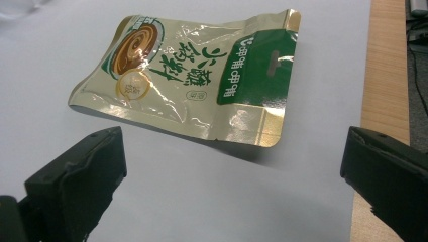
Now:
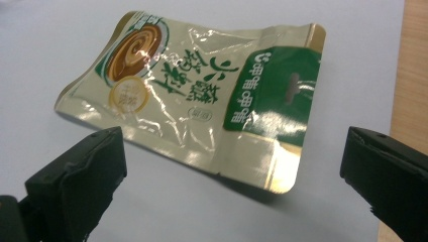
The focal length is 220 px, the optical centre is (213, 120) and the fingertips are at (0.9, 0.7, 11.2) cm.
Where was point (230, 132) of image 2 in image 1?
[223, 105]
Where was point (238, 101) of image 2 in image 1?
[228, 79]
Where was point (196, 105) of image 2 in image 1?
[192, 88]
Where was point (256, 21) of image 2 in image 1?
[241, 14]
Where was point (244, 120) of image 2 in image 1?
[234, 93]
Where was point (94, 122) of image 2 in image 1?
[104, 111]
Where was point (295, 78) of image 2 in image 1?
[275, 54]
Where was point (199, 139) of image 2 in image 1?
[197, 115]
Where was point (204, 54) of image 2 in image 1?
[196, 46]
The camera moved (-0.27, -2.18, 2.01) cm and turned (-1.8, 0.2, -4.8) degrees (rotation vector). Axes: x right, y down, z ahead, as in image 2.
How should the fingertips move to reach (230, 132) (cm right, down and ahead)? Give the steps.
In image 1: (223, 105)
Lens distortion: small
With the camera's turn undone = (223, 105) rotated by (1.8, -0.2, 4.8) degrees = (224, 99)
Parallax in y = 99 - 132 = -33 px
Pixels from centre = 99 - 120 = -21 px
Depth = (focal length * move down - pixels from centre * move ahead) / parallax = (220 * (-2.18) - (-21) * 2.01) / (-33) = (-479.6 - (-42.21)) / (-33) = -437.39 / (-33) = 13.3 cm
Right of the camera = (x - centre x) * depth / focal length = (230 - 213) * 13.3 / 220 = 1.0 cm
Down from the camera = (y - centre y) * depth / focal length = (132 - 120) * 13.3 / 220 = 0.7 cm
From the fingertips = (right, down, depth) - fingertips = (1.0, 0.7, 13.3) - (0.9, 0.7, 11.2) = (0.1, 0.0, 2.1) cm
Is that point where the fingertips would close? no
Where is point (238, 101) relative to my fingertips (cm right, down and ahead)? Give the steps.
In image 1: (228, 79)
Lens distortion: small
With the camera's turn undone = (228, 79) rotated by (1.8, -0.2, 4.8) degrees = (231, 73)
Parallax in y = 73 - 101 = -28 px
Pixels from centre = 73 - 120 = -47 px
Depth = (focal length * move down - pixels from centre * move ahead) / parallax = (220 * (-2.18) - (-47) * 2.01) / (-28) = (-479.6 - (-94.47)) / (-28) = -385.13 / (-28) = 13.8 cm
Right of the camera = (x - centre x) * depth / focal length = (238 - 213) * 13.8 / 220 = 1.6 cm
Down from the camera = (y - centre y) * depth / focal length = (101 - 120) * 13.8 / 220 = -1.2 cm
From the fingertips = (right, down, depth) - fingertips = (1.6, -1.2, 13.8) - (0.9, 0.7, 11.2) = (0.7, -1.9, 2.6) cm
Is that point where the fingertips would close? no
